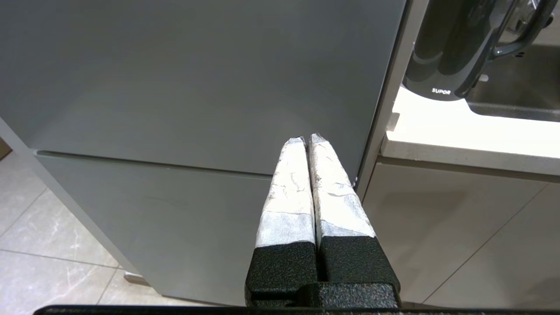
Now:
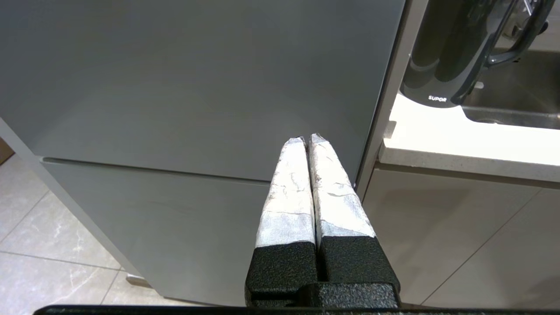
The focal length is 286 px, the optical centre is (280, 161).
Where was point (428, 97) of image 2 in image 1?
[432, 90]
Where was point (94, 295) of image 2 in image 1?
[91, 294]
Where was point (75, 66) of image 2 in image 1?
[70, 52]
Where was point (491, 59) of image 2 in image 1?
[497, 51]
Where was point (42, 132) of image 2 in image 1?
[36, 122]
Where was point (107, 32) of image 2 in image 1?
[102, 15]
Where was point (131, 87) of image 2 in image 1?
[128, 75]
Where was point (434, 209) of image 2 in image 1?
[437, 205]
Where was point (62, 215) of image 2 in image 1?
[60, 212]
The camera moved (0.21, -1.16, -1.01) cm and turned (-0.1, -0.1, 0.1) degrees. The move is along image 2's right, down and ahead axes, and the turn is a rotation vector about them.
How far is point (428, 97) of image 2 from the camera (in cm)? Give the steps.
Same point in image 1: (432, 90)
Lens distortion: small
Without the rotation = (432, 90) rotated by (0.1, 0.1, -0.1) degrees = (433, 89)
Parallax in y = 89 - 97 = -8 px, too small to triangulate
Depth ≈ 54.4 cm
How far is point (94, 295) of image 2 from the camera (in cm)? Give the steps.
Same point in image 1: (91, 294)
Lens distortion: small
Without the rotation = (91, 294) rotated by (0.1, 0.1, -0.1) degrees = (92, 294)
Parallax in x = 92 - 94 = -2 px, too small to triangulate
Depth ≈ 110.4 cm
